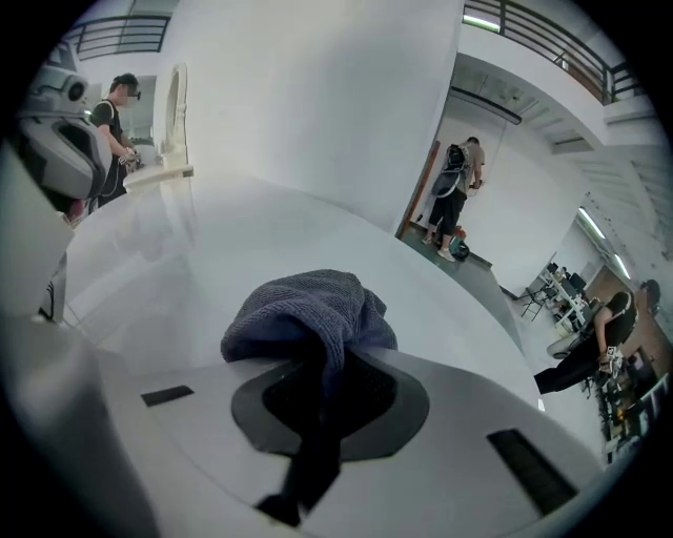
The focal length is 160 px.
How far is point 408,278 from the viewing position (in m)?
0.221

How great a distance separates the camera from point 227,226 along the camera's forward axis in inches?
8.94

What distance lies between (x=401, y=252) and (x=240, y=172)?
0.643m

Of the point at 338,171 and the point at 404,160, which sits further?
the point at 338,171

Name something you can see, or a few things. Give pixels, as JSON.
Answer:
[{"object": "cloth", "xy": [306, 310]}]

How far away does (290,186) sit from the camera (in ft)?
1.485

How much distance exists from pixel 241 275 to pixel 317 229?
0.503 feet

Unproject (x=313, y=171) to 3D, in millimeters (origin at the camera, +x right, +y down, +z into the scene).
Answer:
(-64, -249, 395)

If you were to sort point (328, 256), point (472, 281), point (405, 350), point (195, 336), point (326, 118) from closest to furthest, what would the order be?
1. point (195, 336)
2. point (405, 350)
3. point (328, 256)
4. point (326, 118)
5. point (472, 281)

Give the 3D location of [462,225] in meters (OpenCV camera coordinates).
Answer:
(2.235, -0.693, 2.406)

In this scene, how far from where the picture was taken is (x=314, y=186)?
417 mm

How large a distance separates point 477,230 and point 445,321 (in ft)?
10.603

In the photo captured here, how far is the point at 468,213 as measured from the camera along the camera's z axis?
2263 mm

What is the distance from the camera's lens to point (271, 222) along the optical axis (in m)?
0.264

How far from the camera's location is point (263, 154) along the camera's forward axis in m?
0.436

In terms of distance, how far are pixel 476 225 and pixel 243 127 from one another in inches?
131.90

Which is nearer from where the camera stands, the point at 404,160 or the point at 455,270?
the point at 404,160

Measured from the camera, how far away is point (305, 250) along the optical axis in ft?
0.723
